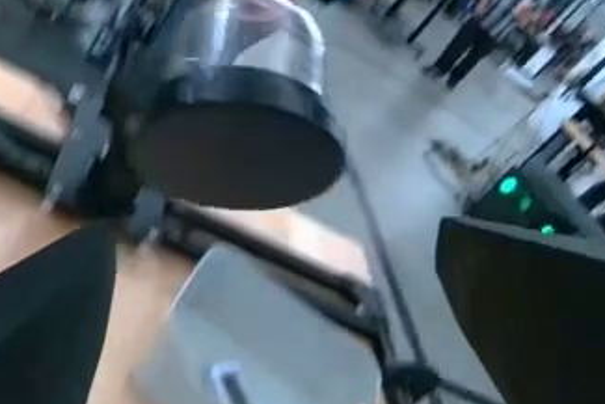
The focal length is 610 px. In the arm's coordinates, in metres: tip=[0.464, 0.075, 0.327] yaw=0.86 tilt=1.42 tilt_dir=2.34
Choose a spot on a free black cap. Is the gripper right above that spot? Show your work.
Free black cap: pixel (239, 146)
Where the gripper would land: below the image
Offset right in the image ≈ -0.011 m
Offset up in the image ≈ 0.024 m
Image right, in the arm's axes = (cos(yaw), sin(yaw)) = (cos(0.86), sin(0.86)) = (0.652, 0.758)
Image up, in the arm's axes = (-sin(yaw), cos(yaw)) = (-0.758, 0.652)
Move = offset right * image right + offset up * image up = -0.011 * (0.652, 0.758) + 0.024 * (-0.758, 0.652) = (-0.025, 0.007) m
New position = tip + move = (0.464, 0.075) + (-0.025, 0.007) = (0.439, 0.082) m
Length of the move = sqrt((-0.025)^2 + 0.007^2) = 0.026 m
Lined up (within 0.02 m)? 0.026 >= 0.02, so no
